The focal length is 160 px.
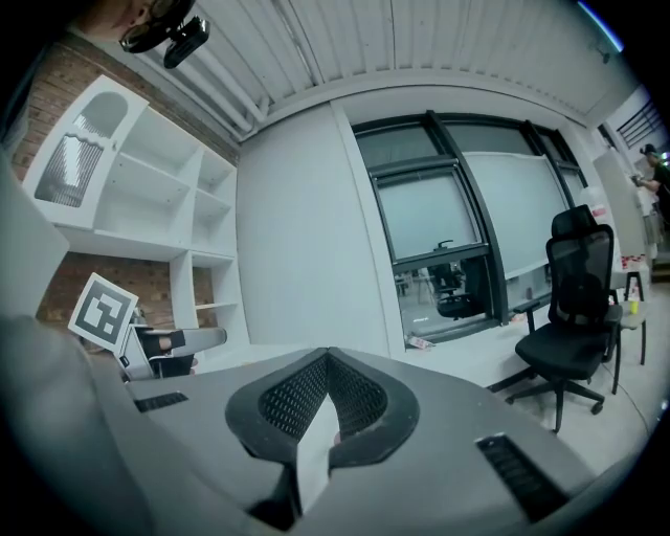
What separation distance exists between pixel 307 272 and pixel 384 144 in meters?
1.445

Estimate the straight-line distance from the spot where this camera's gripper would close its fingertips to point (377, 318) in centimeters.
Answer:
85.7

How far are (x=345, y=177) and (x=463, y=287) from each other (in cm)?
125.8

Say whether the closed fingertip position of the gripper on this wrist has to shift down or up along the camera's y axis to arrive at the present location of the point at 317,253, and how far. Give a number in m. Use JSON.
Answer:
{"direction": "up", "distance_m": 0.146}

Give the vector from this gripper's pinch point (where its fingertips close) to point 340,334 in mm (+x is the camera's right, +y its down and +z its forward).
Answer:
(43, 352, 823)

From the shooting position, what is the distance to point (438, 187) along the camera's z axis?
1.119m

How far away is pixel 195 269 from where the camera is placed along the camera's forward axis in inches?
30.27

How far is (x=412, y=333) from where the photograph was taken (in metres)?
1.176

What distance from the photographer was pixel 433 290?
115.4 centimetres

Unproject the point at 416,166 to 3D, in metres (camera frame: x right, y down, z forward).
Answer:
(0.668, -0.837, 1.086)

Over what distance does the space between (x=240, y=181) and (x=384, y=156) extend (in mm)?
1361

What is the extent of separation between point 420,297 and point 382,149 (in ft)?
4.672

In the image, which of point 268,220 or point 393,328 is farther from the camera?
point 268,220

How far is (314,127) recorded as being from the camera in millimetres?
1062

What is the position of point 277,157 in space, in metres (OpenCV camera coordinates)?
(-0.473, -0.925, 1.118)

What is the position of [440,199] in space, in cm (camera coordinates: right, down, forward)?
(87.6, -57.6, 111.3)

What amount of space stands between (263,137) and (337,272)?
1.480 metres

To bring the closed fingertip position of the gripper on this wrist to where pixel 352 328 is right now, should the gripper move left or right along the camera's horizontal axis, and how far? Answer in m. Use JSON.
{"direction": "right", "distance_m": 0.112}

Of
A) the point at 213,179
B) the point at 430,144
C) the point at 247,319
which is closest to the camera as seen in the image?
the point at 213,179

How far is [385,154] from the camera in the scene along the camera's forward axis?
128.5 centimetres

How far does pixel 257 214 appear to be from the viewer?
44.14 inches

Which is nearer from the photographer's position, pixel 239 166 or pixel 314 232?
pixel 314 232

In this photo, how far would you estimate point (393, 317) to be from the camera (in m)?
0.857

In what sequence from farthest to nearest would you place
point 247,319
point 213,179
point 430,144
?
1. point 430,144
2. point 247,319
3. point 213,179

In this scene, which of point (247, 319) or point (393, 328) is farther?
point (247, 319)

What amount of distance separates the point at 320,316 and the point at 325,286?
0.194 m

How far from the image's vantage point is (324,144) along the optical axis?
3.374 ft
